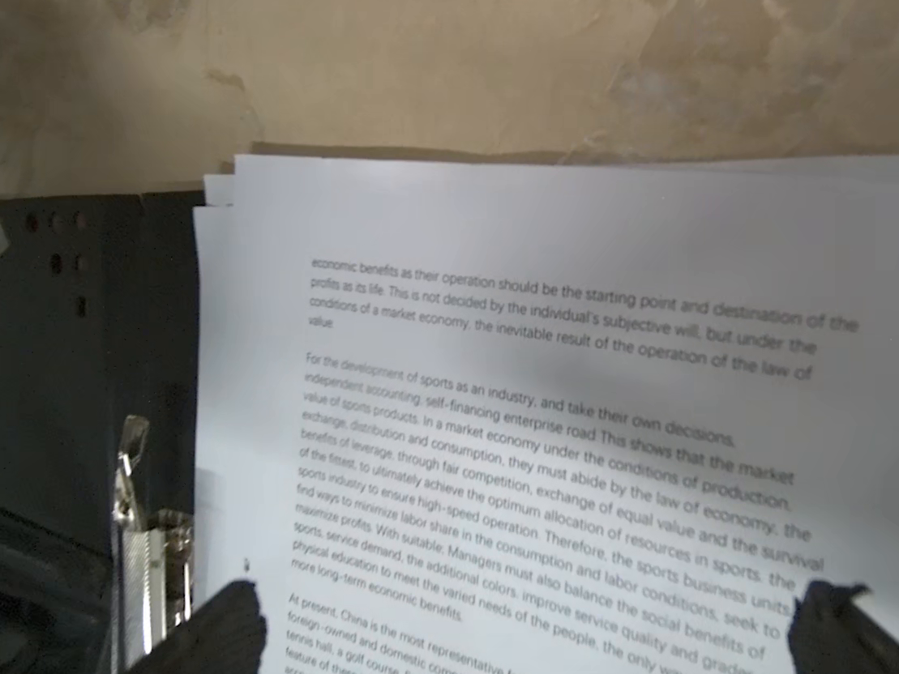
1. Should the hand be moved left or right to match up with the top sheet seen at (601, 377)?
right
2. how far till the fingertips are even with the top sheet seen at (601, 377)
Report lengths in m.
0.059 m
